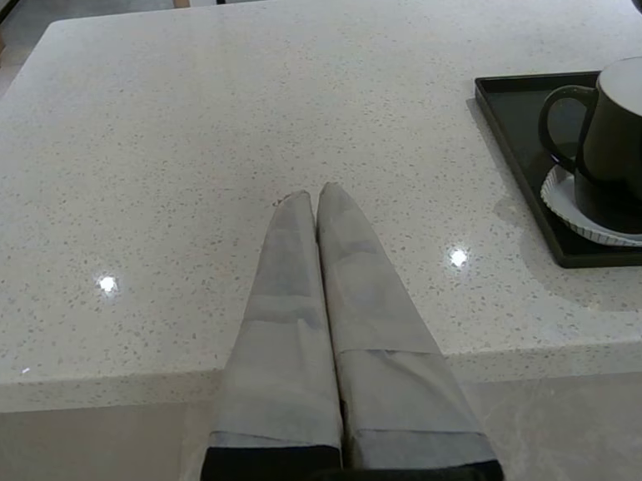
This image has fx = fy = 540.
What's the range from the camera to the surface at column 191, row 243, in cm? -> 42.3 centimeters
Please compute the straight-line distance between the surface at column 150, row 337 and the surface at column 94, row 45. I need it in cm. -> 51.0 centimeters
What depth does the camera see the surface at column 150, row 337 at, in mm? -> 359 millimeters
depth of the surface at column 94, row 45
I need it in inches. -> 27.5 inches
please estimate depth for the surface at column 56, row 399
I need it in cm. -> 34.4 centimeters
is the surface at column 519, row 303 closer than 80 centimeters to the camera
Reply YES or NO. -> YES
